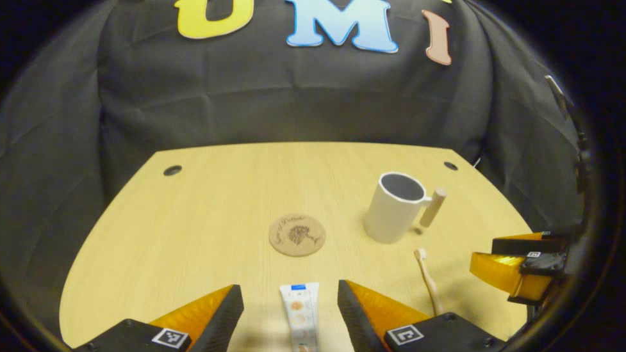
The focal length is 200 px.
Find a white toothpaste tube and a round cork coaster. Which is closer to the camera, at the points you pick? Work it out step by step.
White toothpaste tube: at (301, 294), depth ≈ 24.7 cm
Round cork coaster: at (298, 232), depth ≈ 35.6 cm
Comparison: 24.7 < 35.6
Closer: white toothpaste tube
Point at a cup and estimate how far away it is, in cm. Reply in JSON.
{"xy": [406, 194], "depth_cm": 32.2}
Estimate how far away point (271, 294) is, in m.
0.256
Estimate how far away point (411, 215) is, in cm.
27.2
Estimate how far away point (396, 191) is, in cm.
33.3
